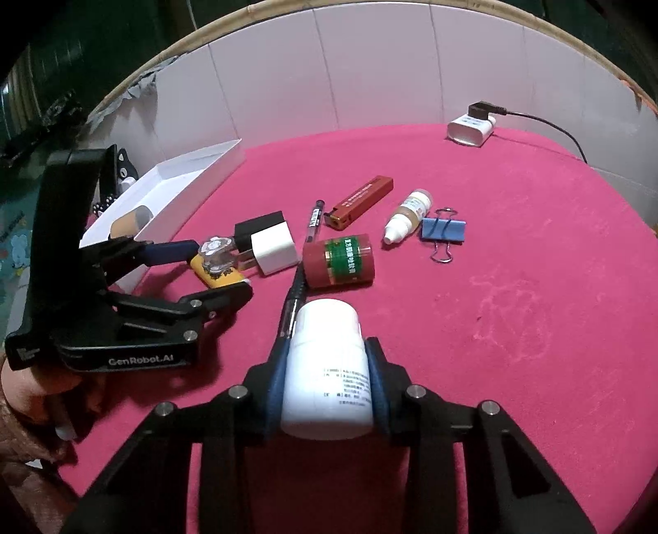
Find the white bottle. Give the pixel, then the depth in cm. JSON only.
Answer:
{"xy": [327, 370], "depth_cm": 8.7}

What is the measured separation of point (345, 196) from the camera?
0.23 meters

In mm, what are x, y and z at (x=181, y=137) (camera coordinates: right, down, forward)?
(-306, -295, 412)

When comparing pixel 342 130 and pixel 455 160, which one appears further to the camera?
pixel 342 130

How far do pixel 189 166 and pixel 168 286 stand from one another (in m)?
0.33

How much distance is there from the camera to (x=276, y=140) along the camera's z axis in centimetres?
42.3

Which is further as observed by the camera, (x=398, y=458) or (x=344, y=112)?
(x=344, y=112)

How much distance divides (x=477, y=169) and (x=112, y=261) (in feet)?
1.17

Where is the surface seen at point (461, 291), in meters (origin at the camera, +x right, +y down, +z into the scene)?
(0.082, 0.009, 0.140)

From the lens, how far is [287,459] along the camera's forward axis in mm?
97

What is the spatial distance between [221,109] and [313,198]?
0.33 metres

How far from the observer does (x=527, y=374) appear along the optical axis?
0.09 metres

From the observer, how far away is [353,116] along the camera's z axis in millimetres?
379

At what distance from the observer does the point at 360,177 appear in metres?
0.26

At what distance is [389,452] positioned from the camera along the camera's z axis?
0.299ft

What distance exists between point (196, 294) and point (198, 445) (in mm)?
90

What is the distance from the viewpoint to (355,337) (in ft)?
0.35

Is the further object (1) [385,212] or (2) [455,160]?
(2) [455,160]
